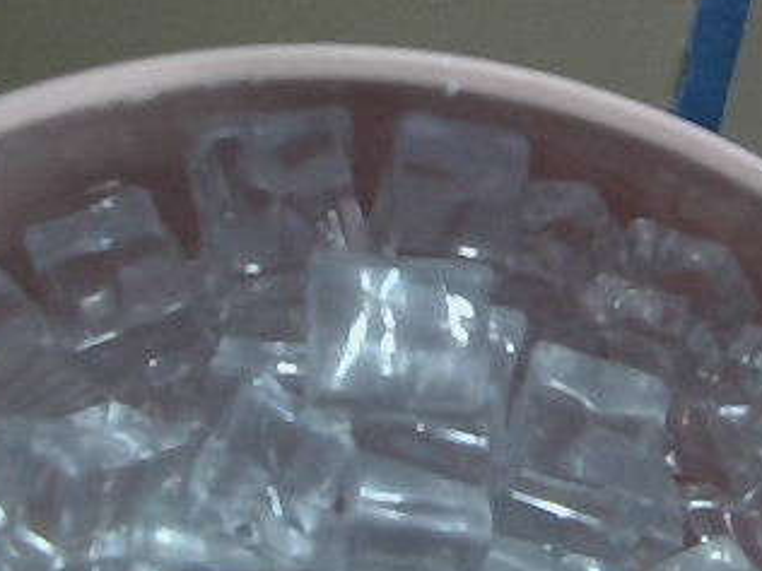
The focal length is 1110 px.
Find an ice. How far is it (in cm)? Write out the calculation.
Location: (452, 189)
Edges: (382, 179), (520, 200)
Span in the image = √((520 − 382)² + (200 − 179)²) = 140 px
Physical span ≈ 2.0 cm
Distance = focal length × physical span ÷ span in the image = 1110 × 2.0 ÷ 140 = 15.9 cm
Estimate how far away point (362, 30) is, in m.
0.214
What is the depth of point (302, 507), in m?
0.160
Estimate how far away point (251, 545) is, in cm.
16.1
